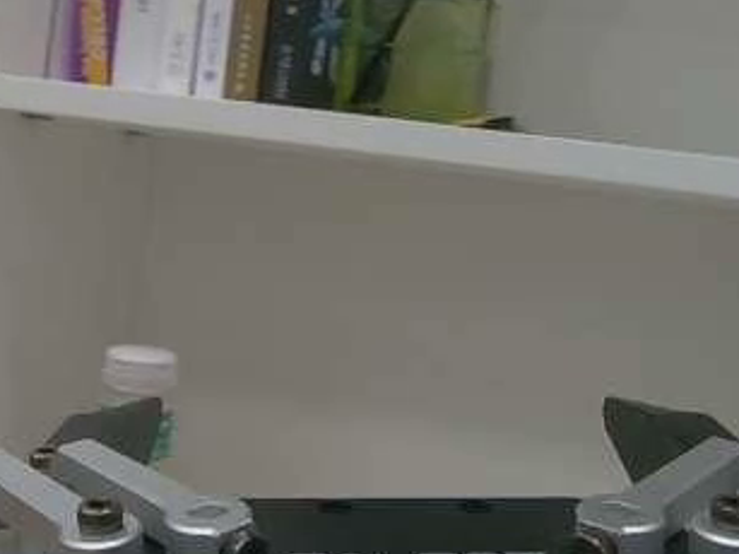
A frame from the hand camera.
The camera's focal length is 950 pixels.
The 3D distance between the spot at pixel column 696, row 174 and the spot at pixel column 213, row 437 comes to 0.438 metres.
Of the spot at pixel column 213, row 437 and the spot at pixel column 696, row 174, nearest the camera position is the spot at pixel column 696, row 174.
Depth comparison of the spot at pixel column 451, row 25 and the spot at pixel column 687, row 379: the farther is the spot at pixel column 687, row 379.
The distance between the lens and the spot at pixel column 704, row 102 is 0.662 metres.
